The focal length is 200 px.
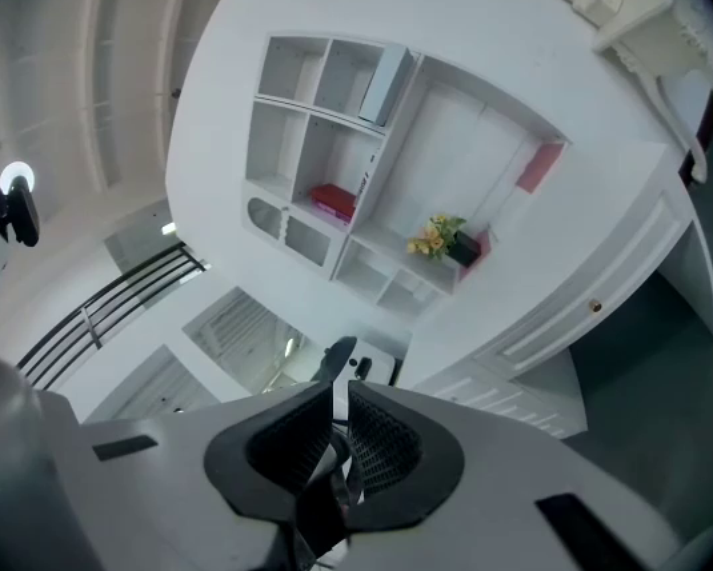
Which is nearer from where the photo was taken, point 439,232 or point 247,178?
point 439,232

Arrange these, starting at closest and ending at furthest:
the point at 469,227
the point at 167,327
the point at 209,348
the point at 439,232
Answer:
the point at 439,232 → the point at 469,227 → the point at 167,327 → the point at 209,348

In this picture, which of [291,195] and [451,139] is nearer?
[451,139]

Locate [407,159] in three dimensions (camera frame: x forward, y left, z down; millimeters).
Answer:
(818, -236, -574)

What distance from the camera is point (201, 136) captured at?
1164 millimetres

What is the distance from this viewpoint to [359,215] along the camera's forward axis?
852mm

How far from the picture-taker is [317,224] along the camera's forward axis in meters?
0.897

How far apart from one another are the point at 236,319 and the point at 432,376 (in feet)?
8.515

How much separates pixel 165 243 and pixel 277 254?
2577mm

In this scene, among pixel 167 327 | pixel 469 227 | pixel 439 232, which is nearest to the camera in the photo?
pixel 439 232

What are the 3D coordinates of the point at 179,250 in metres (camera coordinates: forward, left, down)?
(2.363, 2.634, -0.516)

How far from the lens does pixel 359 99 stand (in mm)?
709

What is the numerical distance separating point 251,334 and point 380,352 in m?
2.400

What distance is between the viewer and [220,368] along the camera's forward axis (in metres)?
1.618

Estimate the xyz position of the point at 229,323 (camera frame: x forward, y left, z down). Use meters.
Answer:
(2.340, 1.650, 0.507)

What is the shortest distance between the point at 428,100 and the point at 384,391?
1.027 meters

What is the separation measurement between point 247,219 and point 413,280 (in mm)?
1053

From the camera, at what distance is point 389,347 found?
1.638 meters

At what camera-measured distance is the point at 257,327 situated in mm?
2947

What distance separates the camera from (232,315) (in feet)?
7.570

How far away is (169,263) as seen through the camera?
2.209m

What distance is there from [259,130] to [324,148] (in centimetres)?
35.5

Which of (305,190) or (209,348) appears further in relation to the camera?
(209,348)
